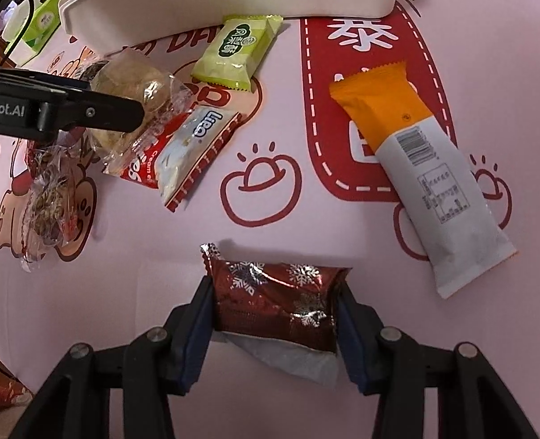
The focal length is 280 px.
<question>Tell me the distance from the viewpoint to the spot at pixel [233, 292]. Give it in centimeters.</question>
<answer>It's roughly 10.8cm from the lens.</answer>
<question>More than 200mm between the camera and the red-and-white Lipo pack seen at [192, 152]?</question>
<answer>No</answer>
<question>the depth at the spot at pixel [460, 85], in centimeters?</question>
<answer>I'd say 13.7cm.</answer>
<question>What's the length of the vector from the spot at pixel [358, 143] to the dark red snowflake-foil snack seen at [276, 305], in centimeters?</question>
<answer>About 9.5cm, straight-line.</answer>
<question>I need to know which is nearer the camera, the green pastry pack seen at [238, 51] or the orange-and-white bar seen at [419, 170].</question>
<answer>It looks like the orange-and-white bar is nearer.</answer>
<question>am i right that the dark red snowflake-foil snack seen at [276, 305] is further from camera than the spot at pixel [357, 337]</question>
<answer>Yes</answer>
